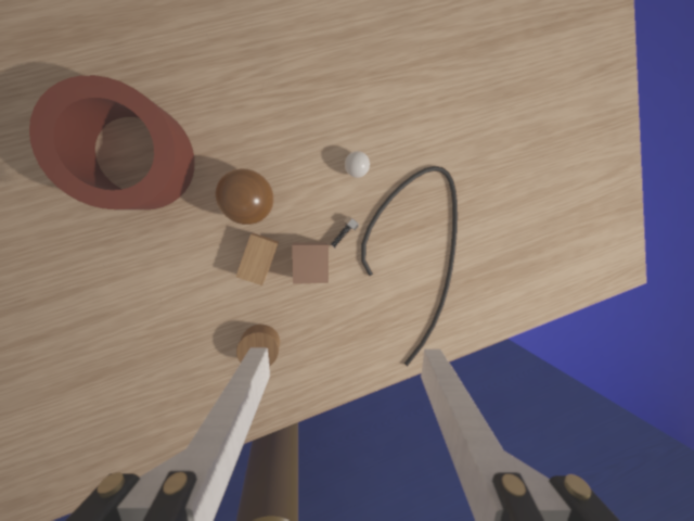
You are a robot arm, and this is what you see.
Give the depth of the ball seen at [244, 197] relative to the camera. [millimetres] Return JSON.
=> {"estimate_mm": 252}
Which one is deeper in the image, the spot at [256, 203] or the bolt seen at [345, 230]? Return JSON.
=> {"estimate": "bolt seen at [345, 230]"}
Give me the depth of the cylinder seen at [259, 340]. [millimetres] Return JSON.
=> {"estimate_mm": 312}
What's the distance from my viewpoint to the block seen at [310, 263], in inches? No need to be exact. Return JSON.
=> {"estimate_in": 12}
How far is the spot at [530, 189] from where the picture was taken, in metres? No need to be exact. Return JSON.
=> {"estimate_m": 0.37}
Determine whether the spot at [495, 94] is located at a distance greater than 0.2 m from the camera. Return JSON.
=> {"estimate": true}
